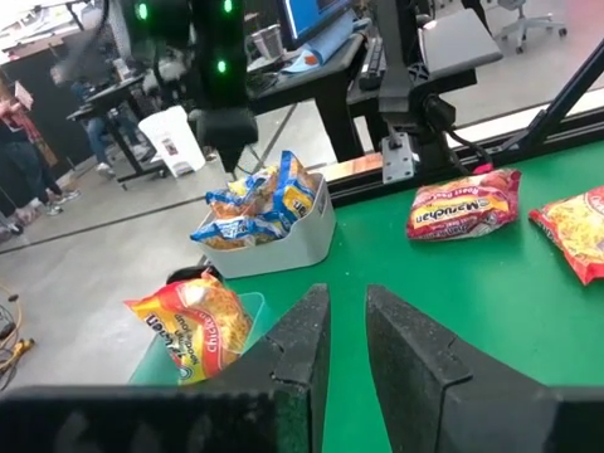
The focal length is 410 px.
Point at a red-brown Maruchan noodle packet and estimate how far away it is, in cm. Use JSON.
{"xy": [462, 208], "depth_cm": 49.2}
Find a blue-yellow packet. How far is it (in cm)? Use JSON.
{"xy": [295, 195], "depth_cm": 52.8}
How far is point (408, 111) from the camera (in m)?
0.562
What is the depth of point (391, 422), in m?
0.083
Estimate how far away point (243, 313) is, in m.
0.436
